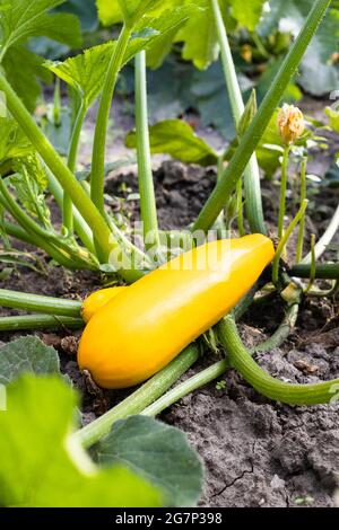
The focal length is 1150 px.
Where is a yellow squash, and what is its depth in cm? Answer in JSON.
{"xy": [168, 309], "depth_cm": 106.6}
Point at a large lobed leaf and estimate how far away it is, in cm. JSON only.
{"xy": [102, 54], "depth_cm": 106.7}
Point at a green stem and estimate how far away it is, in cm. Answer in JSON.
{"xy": [145, 157], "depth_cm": 122.7}
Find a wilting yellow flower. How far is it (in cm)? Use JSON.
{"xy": [290, 123], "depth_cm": 113.4}
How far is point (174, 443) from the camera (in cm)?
89.2
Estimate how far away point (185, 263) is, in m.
1.12
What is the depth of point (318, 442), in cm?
101.2
